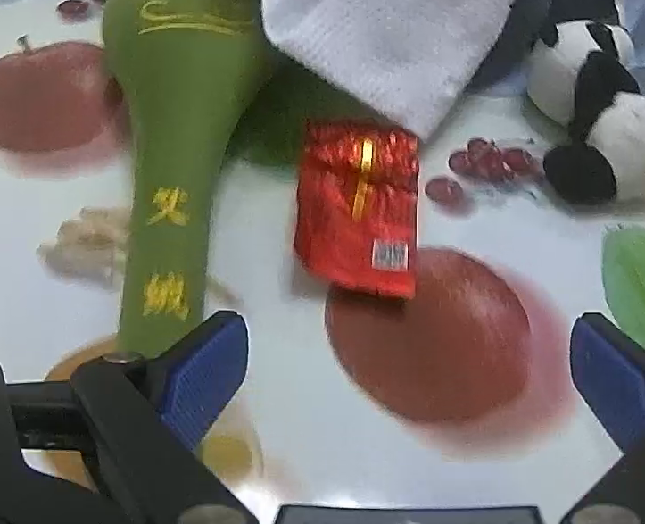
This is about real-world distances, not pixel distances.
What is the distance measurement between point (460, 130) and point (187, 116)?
14.9 centimetres

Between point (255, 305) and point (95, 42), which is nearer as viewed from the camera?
point (255, 305)

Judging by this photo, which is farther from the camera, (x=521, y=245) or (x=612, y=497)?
(x=521, y=245)

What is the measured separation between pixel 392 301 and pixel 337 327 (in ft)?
0.087

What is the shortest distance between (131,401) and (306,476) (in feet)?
0.465

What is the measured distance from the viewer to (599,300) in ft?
0.931

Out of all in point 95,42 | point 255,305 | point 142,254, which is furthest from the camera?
point 95,42

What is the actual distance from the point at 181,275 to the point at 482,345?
0.121 metres

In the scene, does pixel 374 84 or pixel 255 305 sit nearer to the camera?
pixel 255 305

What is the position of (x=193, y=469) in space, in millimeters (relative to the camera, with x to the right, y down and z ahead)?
(-16, 25, 76)

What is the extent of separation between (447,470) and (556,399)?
0.056 m

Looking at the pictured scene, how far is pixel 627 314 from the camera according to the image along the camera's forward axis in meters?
0.280

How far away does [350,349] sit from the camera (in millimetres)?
256

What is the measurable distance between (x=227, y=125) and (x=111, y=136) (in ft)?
0.222

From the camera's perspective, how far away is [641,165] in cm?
30.0

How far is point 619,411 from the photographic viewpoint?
11.3 cm

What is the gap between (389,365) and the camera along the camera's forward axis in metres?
0.254

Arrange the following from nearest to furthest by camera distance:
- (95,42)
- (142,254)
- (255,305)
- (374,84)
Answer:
(142,254), (255,305), (374,84), (95,42)

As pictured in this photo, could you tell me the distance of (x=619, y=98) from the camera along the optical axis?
307mm

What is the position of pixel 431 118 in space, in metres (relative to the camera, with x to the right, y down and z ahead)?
(0.052, -0.069, 0.313)

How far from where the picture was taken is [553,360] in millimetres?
262

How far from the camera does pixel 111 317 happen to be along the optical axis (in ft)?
0.818

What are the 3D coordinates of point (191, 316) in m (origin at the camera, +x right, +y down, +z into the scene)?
(-0.045, 0.019, 0.224)
